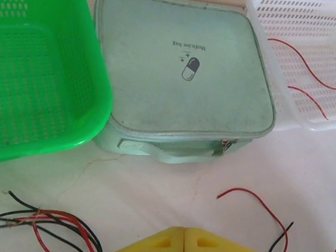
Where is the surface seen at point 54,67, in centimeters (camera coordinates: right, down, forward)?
(-16.4, -8.5, 44.3)

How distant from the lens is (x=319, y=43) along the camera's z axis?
66.8cm

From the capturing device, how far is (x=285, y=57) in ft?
2.01

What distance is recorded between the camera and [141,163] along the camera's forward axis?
1.430 feet

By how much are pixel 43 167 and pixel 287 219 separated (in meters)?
0.38

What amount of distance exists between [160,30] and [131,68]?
0.263 ft

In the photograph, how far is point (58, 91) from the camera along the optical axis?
431 mm

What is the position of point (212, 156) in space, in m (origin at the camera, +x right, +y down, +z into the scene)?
(0.061, 0.042, 0.412)

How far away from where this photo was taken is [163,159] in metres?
0.41

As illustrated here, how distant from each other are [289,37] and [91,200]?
0.51 m

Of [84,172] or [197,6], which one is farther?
[197,6]

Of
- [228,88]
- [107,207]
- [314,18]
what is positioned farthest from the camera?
[314,18]

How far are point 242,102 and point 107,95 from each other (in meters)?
0.19

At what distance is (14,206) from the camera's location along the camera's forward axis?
0.36 m

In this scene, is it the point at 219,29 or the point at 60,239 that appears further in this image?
the point at 219,29

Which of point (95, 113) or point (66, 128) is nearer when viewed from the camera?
point (95, 113)

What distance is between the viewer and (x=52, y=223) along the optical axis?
369 millimetres

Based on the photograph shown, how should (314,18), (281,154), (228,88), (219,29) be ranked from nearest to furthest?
(228,88)
(219,29)
(281,154)
(314,18)

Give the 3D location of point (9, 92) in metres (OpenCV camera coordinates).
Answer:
(-0.211, -0.044, 0.409)

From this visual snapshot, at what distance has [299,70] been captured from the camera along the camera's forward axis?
2.011ft

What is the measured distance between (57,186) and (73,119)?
0.295 ft

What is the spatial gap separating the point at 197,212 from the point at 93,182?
15.3 cm

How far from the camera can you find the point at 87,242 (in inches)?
14.57
